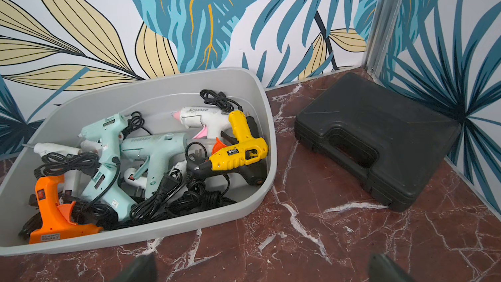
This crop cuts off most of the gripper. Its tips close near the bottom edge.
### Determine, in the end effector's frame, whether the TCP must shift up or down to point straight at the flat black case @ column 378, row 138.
down

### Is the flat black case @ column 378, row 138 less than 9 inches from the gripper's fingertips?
nope

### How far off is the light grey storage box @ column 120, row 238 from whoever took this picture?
12.1 inches

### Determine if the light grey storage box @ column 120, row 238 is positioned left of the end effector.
yep

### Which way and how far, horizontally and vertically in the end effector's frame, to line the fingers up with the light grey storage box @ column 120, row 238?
left 7.6 inches and down 6.5 inches

